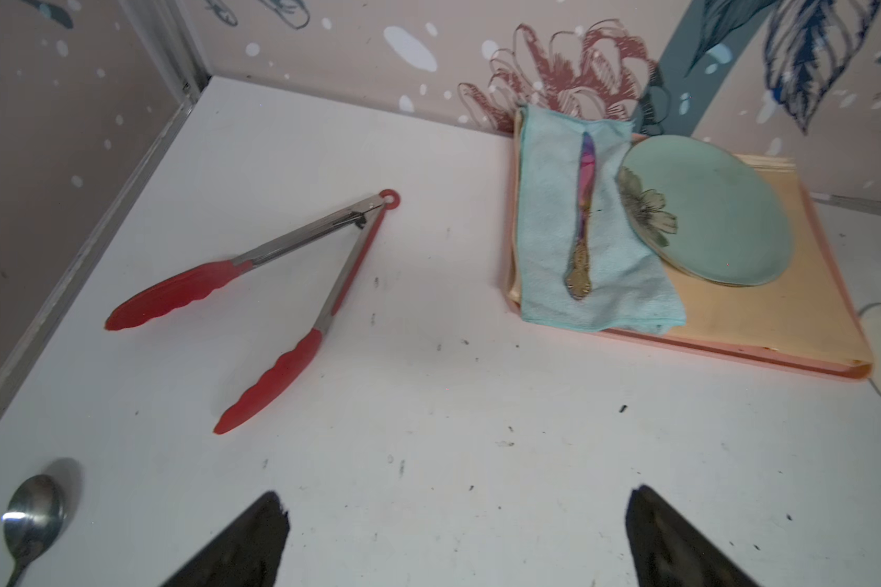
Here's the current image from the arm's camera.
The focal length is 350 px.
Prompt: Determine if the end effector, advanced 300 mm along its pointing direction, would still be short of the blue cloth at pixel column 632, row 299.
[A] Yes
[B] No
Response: B

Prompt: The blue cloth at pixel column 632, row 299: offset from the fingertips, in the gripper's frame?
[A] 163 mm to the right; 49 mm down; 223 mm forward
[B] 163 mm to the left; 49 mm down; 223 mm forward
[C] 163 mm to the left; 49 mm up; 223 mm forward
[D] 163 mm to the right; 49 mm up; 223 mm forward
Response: A

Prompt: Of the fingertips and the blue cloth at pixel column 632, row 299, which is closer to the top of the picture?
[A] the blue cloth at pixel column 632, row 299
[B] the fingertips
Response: A

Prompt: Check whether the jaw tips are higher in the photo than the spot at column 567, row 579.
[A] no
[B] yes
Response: B

